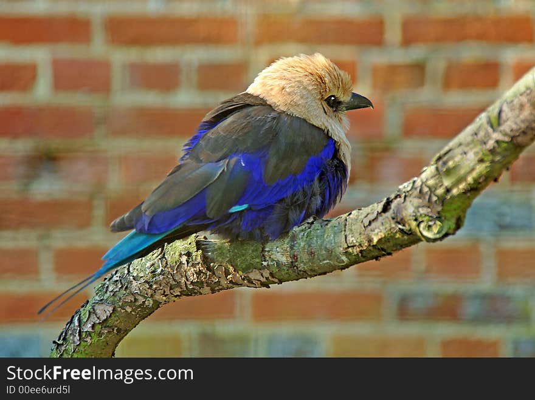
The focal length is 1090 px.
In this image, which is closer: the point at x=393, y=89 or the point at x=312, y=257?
the point at x=312, y=257
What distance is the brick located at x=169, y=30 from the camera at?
181 centimeters
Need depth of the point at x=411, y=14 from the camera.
181 centimeters
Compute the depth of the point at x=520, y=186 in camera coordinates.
181 centimeters
